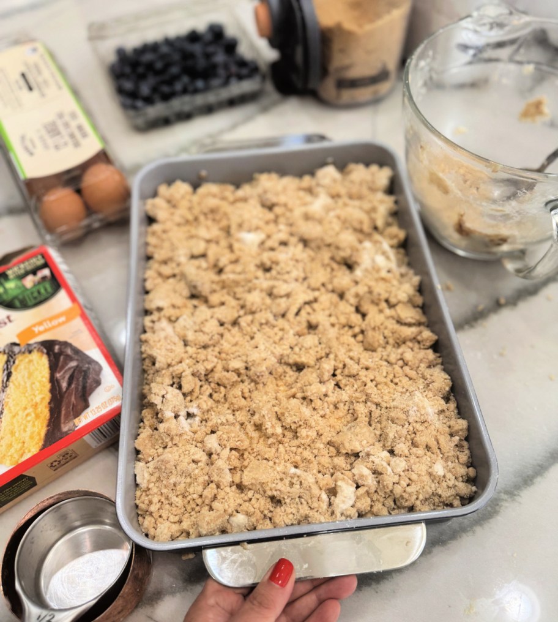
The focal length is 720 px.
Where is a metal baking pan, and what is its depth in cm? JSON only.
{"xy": [306, 533], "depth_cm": 46.4}
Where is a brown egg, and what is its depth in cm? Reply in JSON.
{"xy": [105, 189], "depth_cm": 65.9}
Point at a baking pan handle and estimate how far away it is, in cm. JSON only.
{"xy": [319, 554], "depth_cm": 46.9}
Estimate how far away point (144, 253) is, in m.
0.612
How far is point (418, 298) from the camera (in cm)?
57.0
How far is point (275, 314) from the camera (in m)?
0.572
